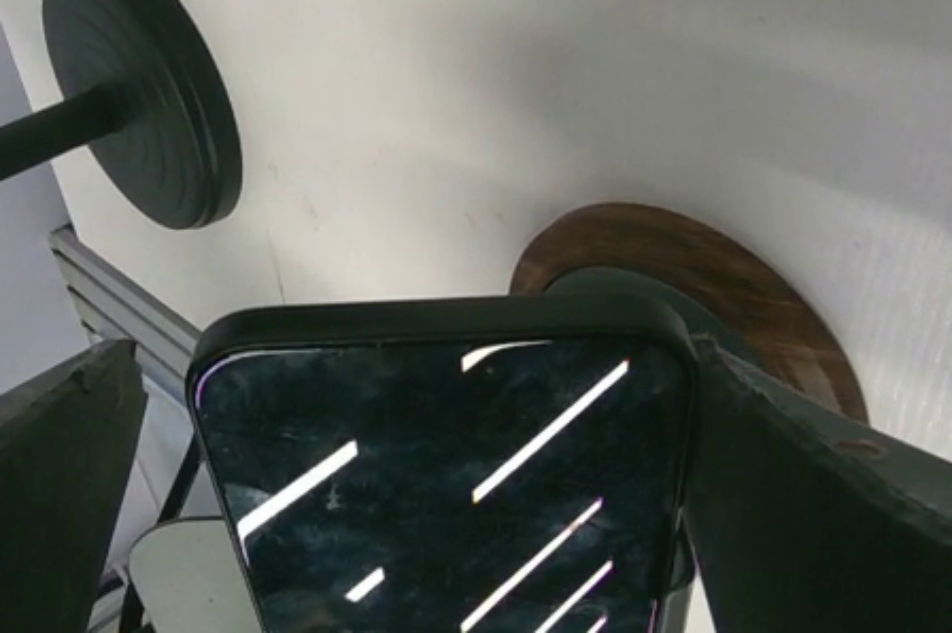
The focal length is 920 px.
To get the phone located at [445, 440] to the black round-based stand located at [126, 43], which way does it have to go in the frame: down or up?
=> Up
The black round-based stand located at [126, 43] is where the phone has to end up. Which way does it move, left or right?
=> Left
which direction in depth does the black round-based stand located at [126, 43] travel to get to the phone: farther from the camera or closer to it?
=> Closer
